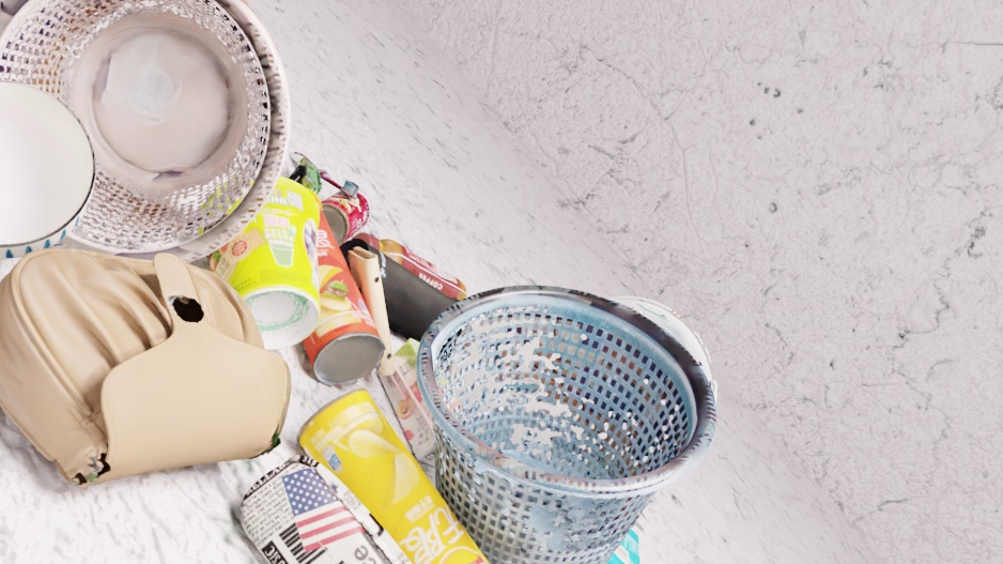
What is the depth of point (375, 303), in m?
0.948
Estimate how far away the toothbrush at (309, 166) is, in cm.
119.7
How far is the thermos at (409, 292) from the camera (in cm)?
111.3
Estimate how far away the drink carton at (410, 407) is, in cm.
95.4
